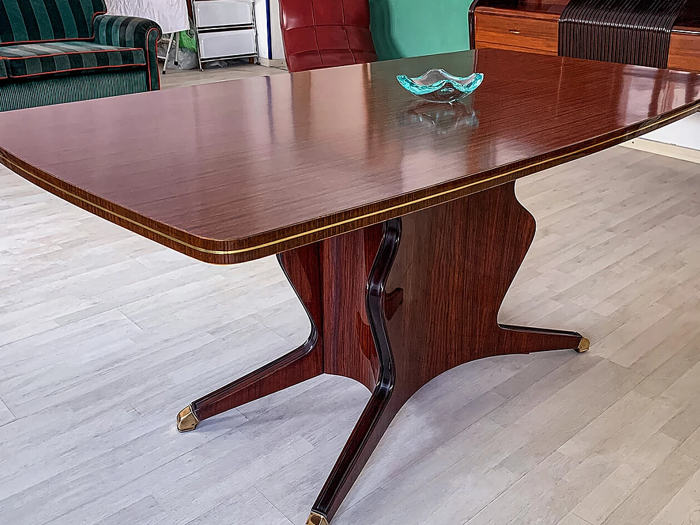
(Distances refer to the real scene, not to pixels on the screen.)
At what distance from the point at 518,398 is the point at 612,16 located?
7.93ft

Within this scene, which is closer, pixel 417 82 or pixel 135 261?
pixel 417 82

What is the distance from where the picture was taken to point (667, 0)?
10.6ft

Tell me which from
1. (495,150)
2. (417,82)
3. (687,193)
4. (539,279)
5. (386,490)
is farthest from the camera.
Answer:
(687,193)

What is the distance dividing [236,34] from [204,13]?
319 millimetres

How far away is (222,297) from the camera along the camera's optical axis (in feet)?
6.98

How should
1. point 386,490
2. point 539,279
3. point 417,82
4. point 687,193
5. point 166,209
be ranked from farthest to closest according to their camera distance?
point 687,193 > point 539,279 > point 417,82 > point 386,490 > point 166,209

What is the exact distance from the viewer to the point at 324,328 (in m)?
1.57

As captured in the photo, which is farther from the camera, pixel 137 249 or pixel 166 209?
pixel 137 249

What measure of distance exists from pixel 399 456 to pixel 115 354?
810 millimetres

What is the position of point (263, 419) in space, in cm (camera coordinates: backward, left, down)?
(-158, 20, 35)

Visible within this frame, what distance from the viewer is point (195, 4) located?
5784 millimetres

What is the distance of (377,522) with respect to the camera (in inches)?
50.8

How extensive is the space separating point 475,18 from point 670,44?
1.09 meters

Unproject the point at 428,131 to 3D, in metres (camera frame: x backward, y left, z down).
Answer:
(-1.26, -0.14, -0.23)

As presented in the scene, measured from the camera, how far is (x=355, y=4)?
14.7ft

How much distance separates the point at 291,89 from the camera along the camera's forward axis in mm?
1642

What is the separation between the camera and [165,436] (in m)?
1.52

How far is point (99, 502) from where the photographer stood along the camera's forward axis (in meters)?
1.33

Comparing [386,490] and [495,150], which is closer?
[495,150]

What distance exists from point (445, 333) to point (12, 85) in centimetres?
317

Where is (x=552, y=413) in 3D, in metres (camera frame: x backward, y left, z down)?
(-1.61, -0.47, 0.35)

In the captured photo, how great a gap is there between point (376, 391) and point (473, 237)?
394mm
